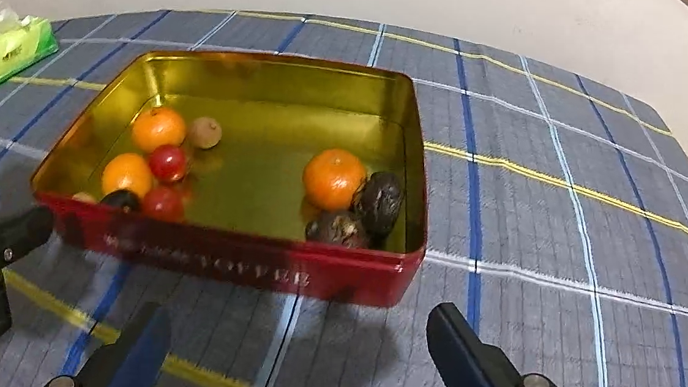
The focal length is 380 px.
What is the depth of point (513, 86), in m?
0.387
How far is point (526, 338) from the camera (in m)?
0.189
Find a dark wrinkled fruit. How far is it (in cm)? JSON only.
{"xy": [339, 228], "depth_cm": 21.3}
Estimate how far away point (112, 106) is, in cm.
27.6
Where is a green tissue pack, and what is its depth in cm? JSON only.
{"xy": [10, 45], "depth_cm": 36.6}
